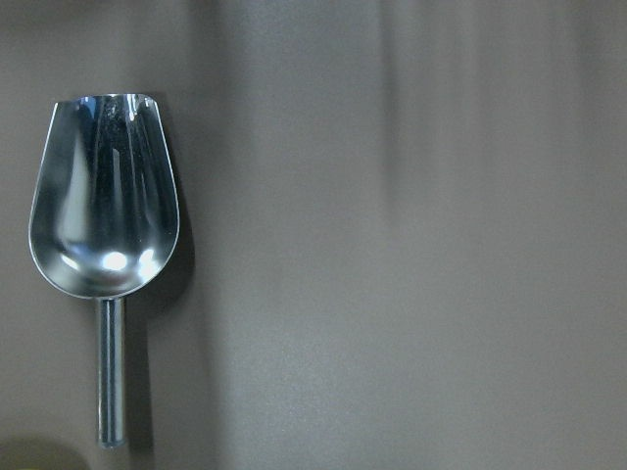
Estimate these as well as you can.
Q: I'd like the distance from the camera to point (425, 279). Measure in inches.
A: Approx. 13.4 inches.
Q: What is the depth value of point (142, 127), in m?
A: Approx. 0.311 meters.
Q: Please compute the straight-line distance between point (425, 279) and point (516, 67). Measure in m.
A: Approx. 0.172 meters.
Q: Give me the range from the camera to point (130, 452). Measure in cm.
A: Approx. 33.1 centimeters.
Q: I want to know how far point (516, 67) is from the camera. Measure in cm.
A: Approx. 33.7 centimeters.
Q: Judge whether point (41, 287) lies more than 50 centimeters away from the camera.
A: Nope.
